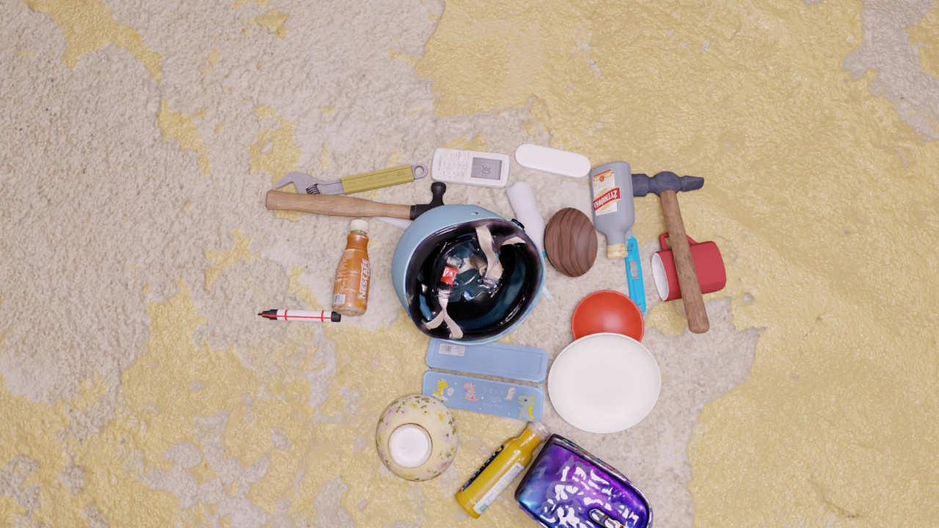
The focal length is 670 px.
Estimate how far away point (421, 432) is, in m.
1.07
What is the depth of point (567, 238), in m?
1.14
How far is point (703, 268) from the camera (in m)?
1.10
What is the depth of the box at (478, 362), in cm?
112.2
